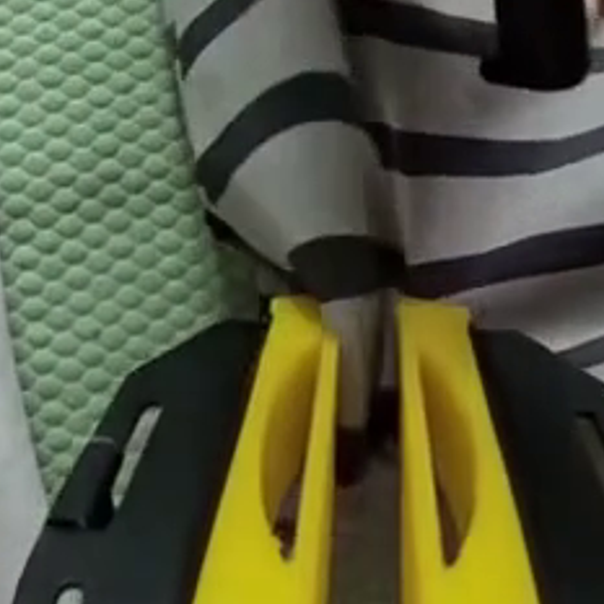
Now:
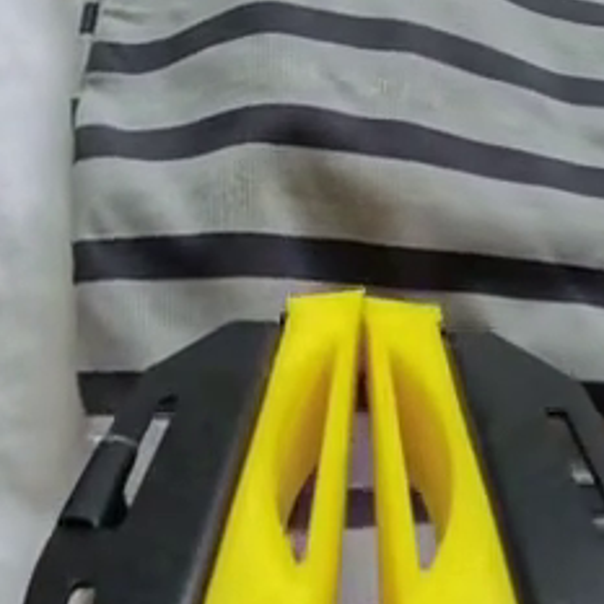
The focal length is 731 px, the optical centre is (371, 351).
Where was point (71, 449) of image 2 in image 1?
out of view
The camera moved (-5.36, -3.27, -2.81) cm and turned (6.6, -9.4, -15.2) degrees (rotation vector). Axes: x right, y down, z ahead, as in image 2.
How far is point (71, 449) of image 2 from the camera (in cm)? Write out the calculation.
Match in image 1: out of view, so can't triangulate
Depth: about 20.1 cm
